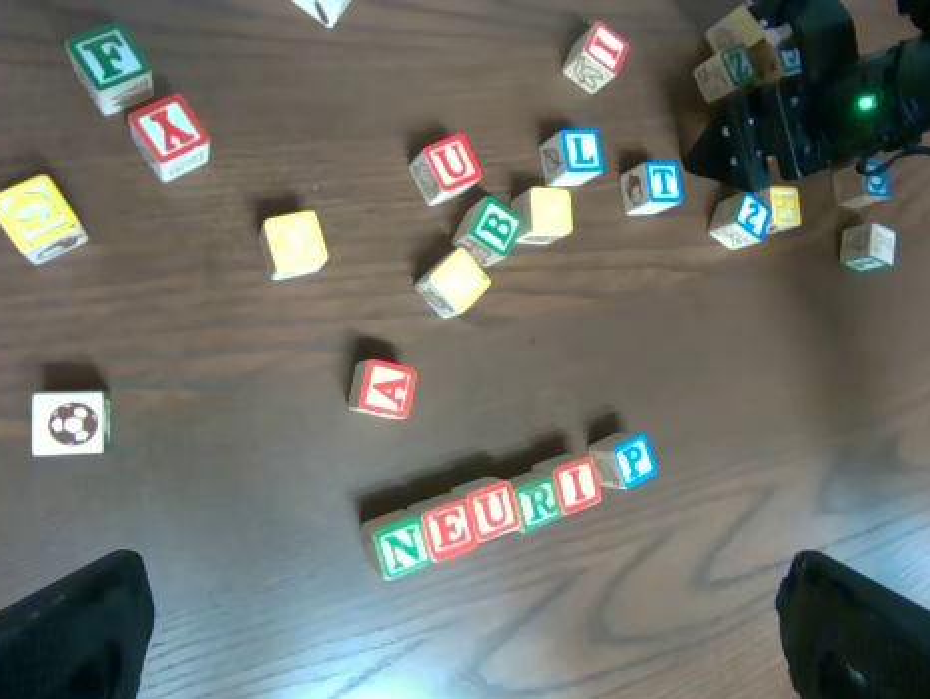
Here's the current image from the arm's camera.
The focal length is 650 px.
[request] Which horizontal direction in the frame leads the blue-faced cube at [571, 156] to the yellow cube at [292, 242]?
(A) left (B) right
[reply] A
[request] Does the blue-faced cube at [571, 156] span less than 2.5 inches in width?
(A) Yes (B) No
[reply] A
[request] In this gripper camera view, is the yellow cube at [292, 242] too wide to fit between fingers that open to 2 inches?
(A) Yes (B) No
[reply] B
